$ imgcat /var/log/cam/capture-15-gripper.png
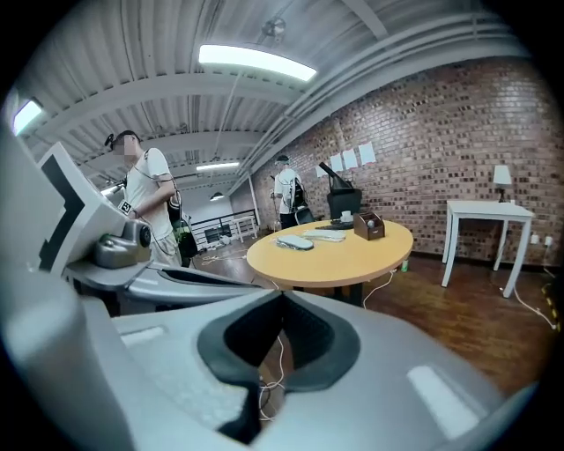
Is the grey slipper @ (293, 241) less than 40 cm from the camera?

no

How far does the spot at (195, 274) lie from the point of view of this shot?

It's roughly 10.8 cm from the lens.

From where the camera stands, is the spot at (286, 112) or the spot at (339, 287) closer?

The spot at (339, 287) is in front.

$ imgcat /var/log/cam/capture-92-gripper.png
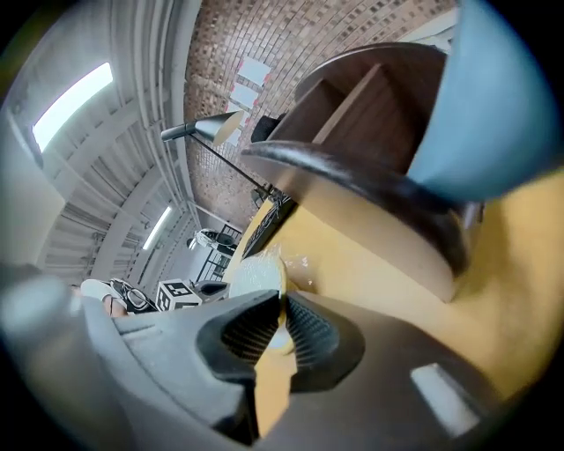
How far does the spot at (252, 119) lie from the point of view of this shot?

The spot at (252, 119) sits about 130.2 cm away.

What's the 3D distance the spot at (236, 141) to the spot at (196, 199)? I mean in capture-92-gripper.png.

I'd say 317.8 cm.

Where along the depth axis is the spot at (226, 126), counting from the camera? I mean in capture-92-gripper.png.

About 35.3 cm.

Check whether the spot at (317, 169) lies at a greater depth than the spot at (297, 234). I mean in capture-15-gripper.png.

yes

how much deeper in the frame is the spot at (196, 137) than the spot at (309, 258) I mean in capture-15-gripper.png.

About 180.2 cm.

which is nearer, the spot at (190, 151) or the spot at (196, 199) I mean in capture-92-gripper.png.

Closer: the spot at (190, 151)

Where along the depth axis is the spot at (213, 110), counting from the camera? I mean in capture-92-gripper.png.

Somewhere near 127.5 cm.

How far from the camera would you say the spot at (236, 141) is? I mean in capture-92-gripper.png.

Maybe 165.2 cm.

